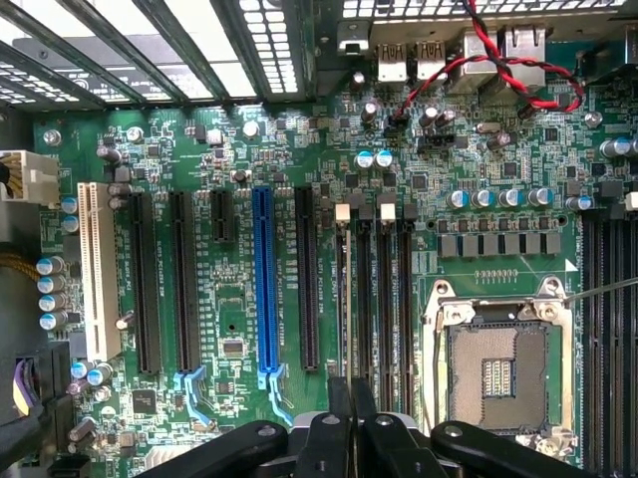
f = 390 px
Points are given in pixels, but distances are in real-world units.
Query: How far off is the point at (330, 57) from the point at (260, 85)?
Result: about 3.9 centimetres
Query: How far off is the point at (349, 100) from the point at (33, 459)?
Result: about 22.4 centimetres
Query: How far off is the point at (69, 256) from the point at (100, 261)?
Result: about 2.5 centimetres
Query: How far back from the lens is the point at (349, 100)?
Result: about 19.6 centimetres
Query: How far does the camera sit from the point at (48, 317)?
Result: about 19.2 centimetres
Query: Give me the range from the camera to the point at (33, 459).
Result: about 17.6 centimetres
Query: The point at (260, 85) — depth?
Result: about 17.2 centimetres
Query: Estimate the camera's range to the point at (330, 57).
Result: about 18.5 centimetres
